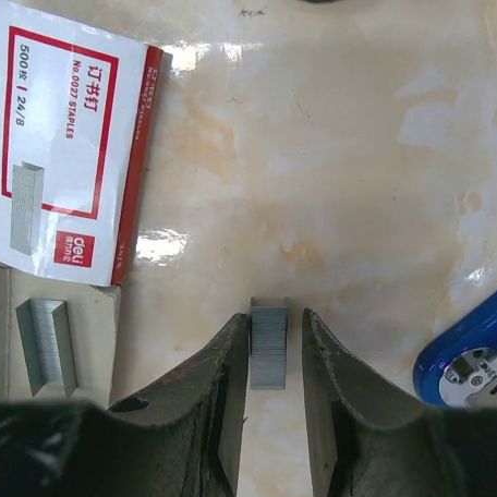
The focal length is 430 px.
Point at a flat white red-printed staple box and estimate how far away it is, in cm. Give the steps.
Pixel: (63, 143)
Opposite edges: (34, 274), (82, 24)
Size in pixels = sqrt((82 - 34)^2 + (274 - 24)^2) = 255 px
Actual size ≈ 6.8 cm
Depth = focal length * actual size / size in pixels = 430 * 6.8 / 255 = 11.5 cm
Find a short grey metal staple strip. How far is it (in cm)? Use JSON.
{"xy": [268, 353], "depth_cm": 15.2}
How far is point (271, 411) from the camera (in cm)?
16.7
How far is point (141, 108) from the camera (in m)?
0.112
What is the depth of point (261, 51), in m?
0.120
